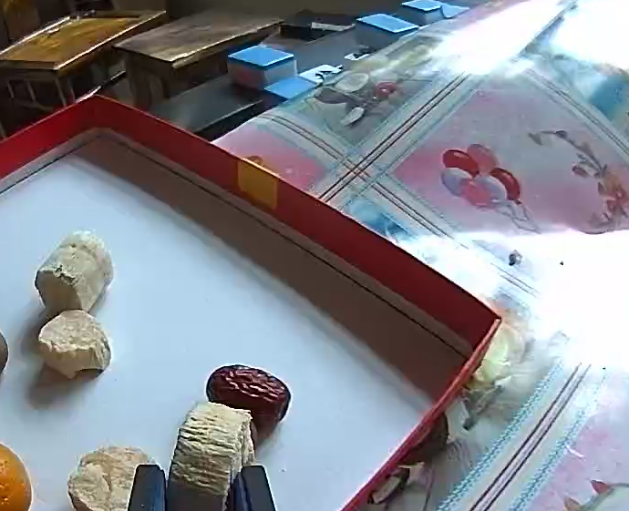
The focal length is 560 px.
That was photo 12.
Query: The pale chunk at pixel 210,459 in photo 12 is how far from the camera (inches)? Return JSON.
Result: {"result_in": 4.5}
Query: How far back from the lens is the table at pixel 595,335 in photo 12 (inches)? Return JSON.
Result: {"result_in": 9.2}
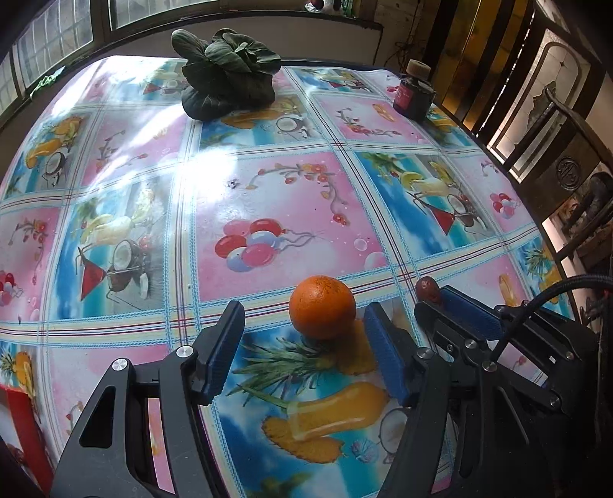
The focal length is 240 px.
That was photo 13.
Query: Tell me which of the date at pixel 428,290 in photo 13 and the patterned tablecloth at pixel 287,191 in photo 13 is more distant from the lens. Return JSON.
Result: {"result": "patterned tablecloth"}
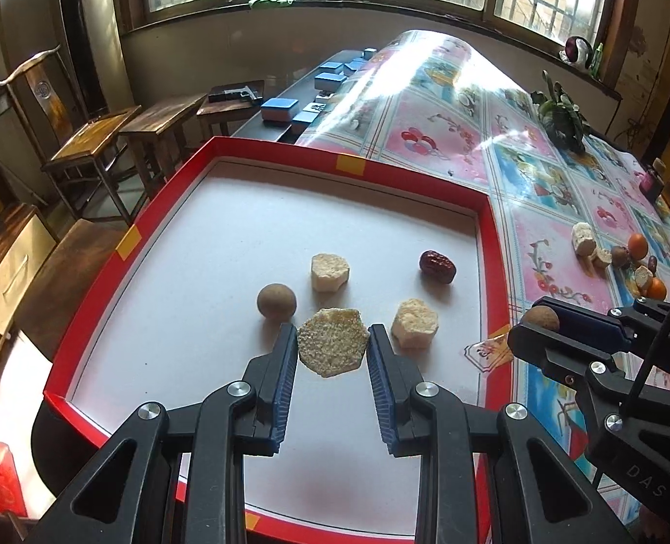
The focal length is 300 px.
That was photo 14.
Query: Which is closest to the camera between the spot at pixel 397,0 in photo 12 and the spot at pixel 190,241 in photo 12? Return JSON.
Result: {"result": "spot at pixel 190,241 in photo 12"}
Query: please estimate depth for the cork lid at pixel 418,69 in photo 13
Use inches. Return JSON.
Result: {"result_in": 9.2}
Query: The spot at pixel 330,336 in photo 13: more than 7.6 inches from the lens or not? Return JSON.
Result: {"result": false}
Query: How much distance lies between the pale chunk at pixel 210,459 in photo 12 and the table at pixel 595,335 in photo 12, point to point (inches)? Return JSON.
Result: {"result_in": 7.6}
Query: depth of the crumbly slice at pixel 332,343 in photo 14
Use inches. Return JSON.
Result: {"result_in": 4.5}
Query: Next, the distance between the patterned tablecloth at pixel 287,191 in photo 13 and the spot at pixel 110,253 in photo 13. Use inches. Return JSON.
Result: {"result_in": 6.0}
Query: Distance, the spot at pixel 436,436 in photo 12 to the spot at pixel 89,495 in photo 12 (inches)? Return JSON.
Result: {"result_in": 4.8}
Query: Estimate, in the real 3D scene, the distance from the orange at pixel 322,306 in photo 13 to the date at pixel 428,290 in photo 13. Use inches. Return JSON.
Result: {"result_in": 3.1}
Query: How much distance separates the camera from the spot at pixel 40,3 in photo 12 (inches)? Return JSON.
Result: {"result_in": 58.4}
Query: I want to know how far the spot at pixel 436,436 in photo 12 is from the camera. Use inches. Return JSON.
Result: {"result_in": 7.7}
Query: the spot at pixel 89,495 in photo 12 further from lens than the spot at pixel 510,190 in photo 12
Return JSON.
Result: {"result": false}
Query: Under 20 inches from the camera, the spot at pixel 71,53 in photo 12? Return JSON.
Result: {"result": false}
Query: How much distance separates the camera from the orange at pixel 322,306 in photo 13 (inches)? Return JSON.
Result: {"result_in": 4.3}
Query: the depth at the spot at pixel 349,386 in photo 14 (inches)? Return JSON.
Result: {"result_in": 6.4}
